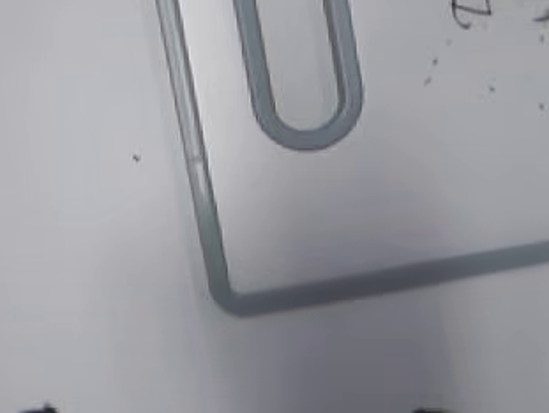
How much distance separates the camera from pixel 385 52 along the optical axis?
0.324 meters

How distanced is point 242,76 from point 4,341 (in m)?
0.138

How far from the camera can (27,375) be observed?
33.2cm

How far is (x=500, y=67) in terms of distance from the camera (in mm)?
324

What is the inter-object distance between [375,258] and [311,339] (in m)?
0.040

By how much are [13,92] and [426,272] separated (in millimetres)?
170

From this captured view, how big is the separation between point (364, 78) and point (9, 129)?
0.443 ft

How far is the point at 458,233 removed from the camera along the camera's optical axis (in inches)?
12.88

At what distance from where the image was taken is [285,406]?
1.096 ft

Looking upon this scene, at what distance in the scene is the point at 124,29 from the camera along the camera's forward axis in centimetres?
32.6

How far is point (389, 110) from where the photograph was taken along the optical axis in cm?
32.5

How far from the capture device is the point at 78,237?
0.330m

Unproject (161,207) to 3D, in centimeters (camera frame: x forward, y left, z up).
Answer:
(32.9, 4.3, 0.0)

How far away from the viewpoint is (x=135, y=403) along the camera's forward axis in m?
0.333

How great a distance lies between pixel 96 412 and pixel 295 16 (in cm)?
16.9

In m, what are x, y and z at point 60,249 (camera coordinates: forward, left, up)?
(0.330, 0.083, -0.017)

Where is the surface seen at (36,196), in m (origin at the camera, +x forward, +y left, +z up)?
(0.329, 0.092, 0.004)

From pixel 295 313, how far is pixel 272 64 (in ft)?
0.310
